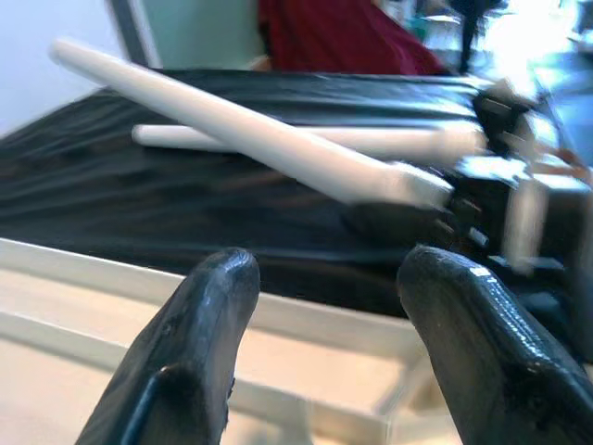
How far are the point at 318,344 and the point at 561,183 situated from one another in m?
0.151

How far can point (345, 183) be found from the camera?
0.246 m

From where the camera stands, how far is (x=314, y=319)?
8.46 inches

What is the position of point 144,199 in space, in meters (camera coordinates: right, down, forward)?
(-0.146, -0.019, 0.352)

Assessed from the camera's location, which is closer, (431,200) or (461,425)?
(461,425)

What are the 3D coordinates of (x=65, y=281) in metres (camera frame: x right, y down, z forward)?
(-0.170, 0.044, 0.270)

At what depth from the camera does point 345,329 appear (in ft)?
0.689

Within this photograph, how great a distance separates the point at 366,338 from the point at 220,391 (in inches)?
5.91

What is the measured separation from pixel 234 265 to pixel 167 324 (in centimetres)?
2.5

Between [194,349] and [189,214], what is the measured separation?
27.9cm

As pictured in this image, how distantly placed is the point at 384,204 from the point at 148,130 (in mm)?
323

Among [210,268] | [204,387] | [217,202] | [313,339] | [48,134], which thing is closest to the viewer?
[204,387]

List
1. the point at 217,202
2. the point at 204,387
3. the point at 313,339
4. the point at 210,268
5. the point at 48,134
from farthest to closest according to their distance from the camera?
the point at 48,134, the point at 217,202, the point at 313,339, the point at 210,268, the point at 204,387

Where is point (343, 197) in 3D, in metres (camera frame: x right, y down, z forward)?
(0.029, -0.015, 0.250)

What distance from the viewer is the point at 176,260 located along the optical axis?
11.06 inches

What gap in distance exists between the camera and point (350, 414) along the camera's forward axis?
16.6 cm

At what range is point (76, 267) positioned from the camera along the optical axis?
26.6cm

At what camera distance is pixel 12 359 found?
0.729 feet

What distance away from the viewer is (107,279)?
25.9 cm

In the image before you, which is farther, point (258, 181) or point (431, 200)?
point (258, 181)

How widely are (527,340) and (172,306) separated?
0.204 feet

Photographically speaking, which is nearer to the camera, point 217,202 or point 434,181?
point 434,181

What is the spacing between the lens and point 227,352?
7.6cm
